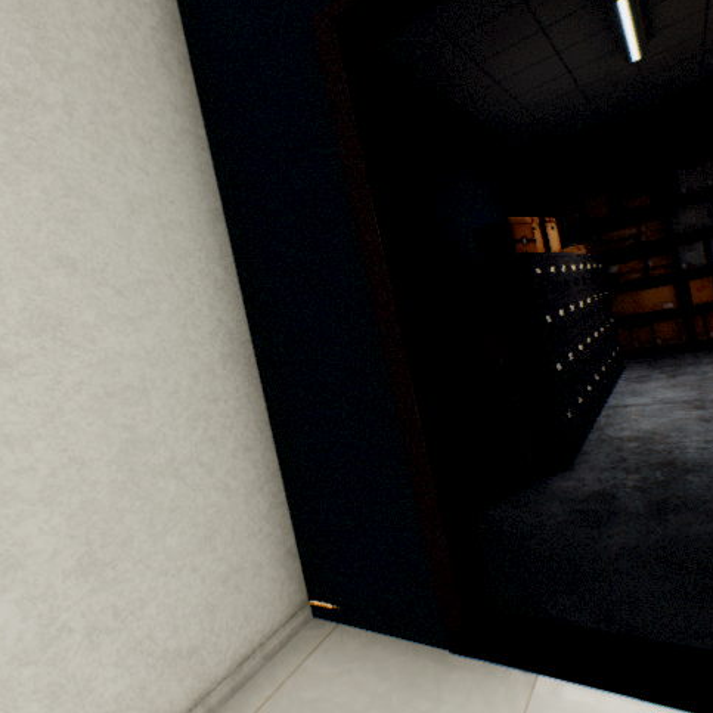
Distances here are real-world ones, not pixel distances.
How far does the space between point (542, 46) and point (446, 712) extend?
4283 mm

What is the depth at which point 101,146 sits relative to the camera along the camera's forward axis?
1491 millimetres

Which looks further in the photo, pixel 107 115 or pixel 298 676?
pixel 298 676

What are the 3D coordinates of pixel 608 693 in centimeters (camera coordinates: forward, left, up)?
(134, -68, -90)

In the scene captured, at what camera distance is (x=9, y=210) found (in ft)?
4.12

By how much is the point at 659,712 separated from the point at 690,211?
227 inches

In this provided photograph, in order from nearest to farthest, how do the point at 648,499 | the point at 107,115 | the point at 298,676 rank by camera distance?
the point at 107,115, the point at 298,676, the point at 648,499

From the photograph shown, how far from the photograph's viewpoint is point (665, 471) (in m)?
2.62

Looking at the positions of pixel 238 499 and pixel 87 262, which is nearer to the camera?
pixel 87 262

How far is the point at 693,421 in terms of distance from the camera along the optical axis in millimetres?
3303

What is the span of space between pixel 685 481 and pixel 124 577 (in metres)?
2.55

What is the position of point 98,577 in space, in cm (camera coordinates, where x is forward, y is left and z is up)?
(133, 73, -62)

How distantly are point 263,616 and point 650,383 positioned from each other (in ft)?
14.0

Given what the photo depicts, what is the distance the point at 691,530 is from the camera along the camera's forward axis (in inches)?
79.5

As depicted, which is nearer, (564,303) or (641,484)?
(641,484)

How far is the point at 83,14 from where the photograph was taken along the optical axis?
1495 millimetres

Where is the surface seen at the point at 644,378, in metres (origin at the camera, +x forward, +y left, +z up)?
(4.82, -2.86, -0.20)

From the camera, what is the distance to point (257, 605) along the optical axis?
177cm

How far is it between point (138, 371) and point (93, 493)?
15.0 inches

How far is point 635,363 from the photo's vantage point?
222 inches

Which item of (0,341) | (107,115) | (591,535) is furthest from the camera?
(591,535)

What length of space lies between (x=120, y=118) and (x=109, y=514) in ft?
4.24

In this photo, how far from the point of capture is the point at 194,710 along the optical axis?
151cm
